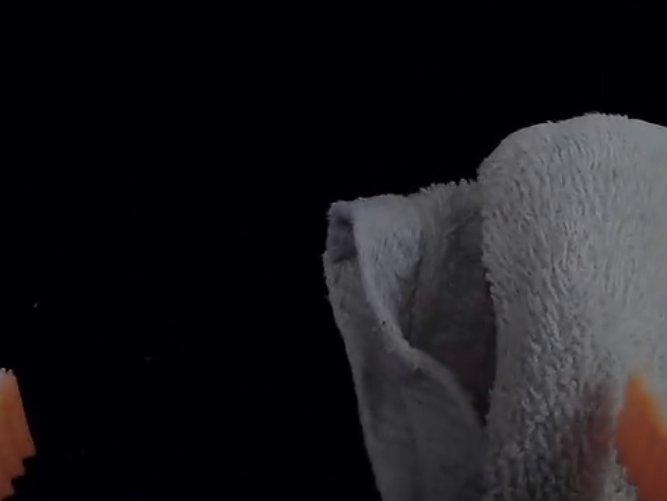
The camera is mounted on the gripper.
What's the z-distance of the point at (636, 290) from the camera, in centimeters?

14.2 centimetres

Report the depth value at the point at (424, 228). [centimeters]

15.3 centimetres

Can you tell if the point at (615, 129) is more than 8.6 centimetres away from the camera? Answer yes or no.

yes

